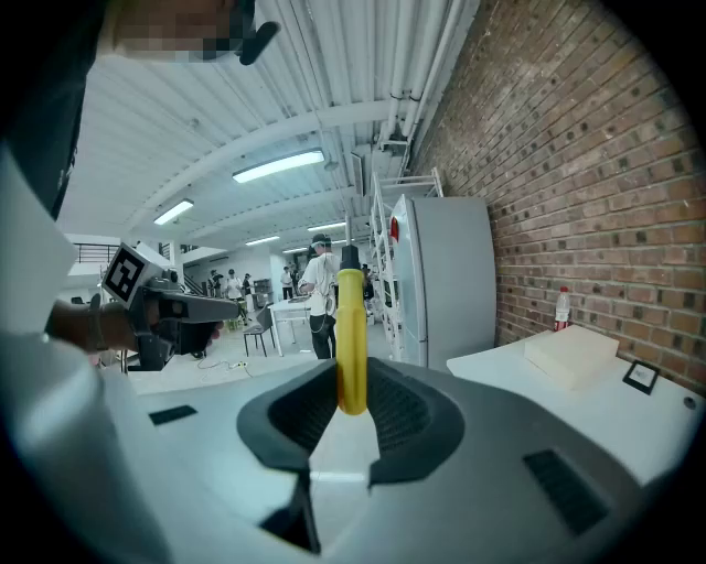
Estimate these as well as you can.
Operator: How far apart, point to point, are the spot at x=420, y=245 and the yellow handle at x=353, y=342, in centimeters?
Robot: 88.1 centimeters
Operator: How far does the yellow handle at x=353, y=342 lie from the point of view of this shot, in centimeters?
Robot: 10.7 centimeters
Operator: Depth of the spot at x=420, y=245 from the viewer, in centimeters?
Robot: 86.8 centimeters
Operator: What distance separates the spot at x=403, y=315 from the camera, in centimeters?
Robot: 126.2 centimeters
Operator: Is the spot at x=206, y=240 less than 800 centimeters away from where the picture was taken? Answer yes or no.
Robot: yes
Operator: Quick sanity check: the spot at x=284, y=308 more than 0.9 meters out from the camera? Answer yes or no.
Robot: yes
